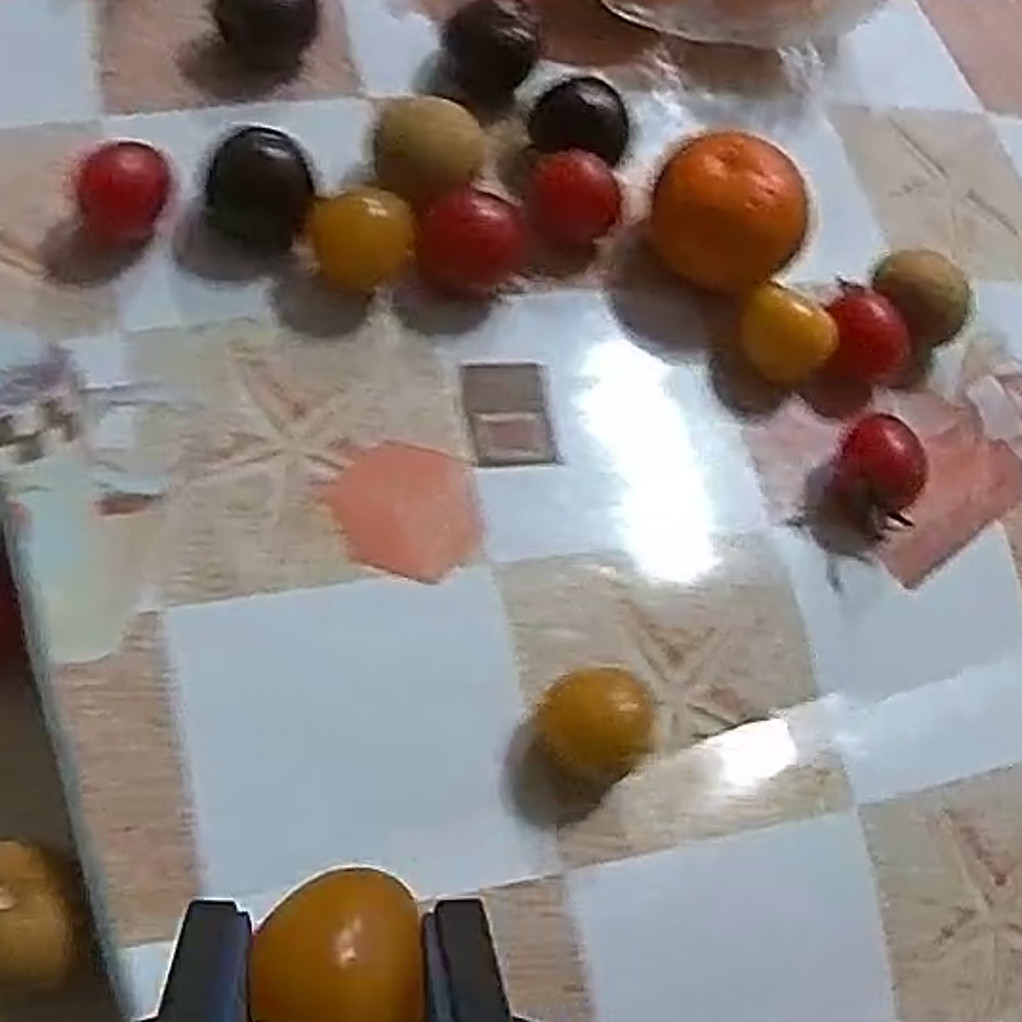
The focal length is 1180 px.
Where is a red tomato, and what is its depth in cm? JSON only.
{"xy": [878, 464], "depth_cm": 23.6}
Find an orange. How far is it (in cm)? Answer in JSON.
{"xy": [729, 210], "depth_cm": 24.0}
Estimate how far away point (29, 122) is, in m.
0.26
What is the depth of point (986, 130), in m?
0.30
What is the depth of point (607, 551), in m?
0.24
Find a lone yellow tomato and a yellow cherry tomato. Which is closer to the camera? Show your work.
Lone yellow tomato: at (590, 717), depth ≈ 21.4 cm
Yellow cherry tomato: at (336, 954), depth ≈ 11.5 cm
Depths: 11.5 < 21.4
Answer: yellow cherry tomato
